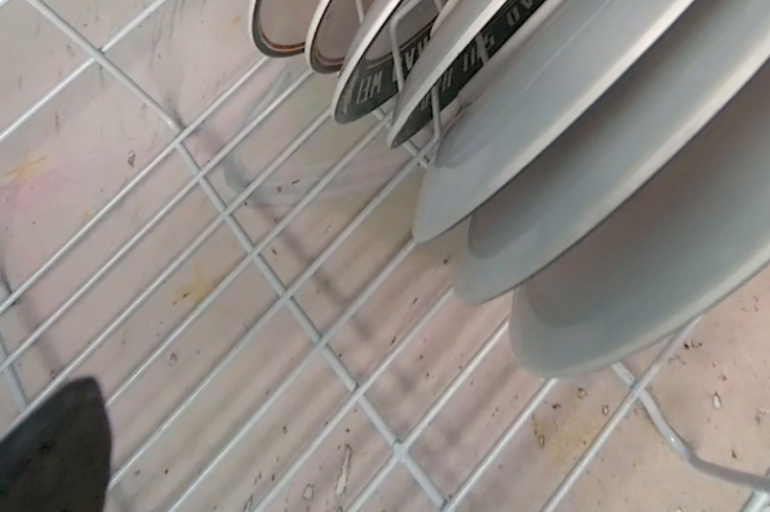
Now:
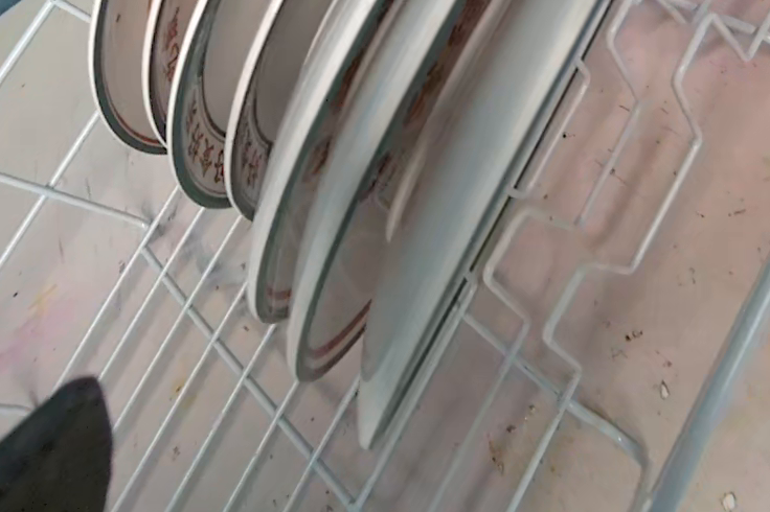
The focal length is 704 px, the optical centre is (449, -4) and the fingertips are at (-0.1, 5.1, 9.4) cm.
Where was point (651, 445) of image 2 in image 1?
[700, 448]
